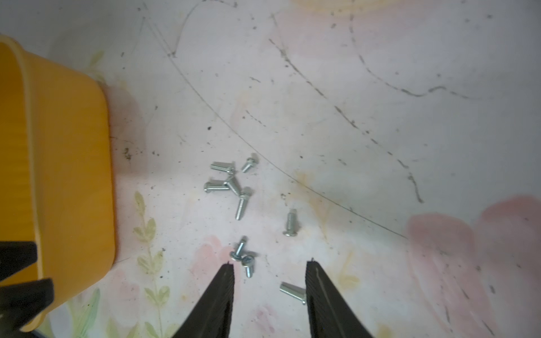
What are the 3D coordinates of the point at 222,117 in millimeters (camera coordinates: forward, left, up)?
(173, 41, 41)

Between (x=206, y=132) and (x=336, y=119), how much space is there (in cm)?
11.6

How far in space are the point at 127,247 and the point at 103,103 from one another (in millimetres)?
157

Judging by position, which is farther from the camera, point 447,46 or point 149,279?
point 149,279

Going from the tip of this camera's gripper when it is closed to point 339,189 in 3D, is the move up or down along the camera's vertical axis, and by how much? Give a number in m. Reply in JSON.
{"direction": "up", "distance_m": 0.034}

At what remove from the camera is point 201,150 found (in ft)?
0.600

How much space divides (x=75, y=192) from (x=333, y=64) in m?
0.258

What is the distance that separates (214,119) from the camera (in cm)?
17.7

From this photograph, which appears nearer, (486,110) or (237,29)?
(486,110)

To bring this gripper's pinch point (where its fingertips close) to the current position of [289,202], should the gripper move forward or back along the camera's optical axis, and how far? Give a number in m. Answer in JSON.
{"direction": "forward", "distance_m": 0.061}

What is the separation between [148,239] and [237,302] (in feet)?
0.392

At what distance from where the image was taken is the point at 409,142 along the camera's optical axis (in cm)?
12.7

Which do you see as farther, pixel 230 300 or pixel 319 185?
pixel 319 185

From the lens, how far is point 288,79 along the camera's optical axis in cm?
15.2

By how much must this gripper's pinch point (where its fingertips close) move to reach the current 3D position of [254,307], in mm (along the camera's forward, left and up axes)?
(77, 12, -69)

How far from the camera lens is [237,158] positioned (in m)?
0.170

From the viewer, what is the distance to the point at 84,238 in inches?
7.55

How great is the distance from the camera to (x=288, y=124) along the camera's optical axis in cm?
15.4

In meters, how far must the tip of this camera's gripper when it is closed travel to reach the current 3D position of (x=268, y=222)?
0.069

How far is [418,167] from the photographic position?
12.6 cm

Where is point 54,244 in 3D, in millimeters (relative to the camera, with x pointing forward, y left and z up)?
(168, 189, -65)

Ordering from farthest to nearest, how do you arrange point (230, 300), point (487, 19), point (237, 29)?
point (237, 29), point (487, 19), point (230, 300)

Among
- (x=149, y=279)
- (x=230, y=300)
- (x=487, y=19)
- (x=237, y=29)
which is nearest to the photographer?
(x=230, y=300)

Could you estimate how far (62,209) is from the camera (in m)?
0.174

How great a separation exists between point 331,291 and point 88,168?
0.248 meters

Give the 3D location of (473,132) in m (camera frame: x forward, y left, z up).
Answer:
(0.116, -0.126, 0.019)

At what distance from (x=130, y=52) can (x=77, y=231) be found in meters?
0.182
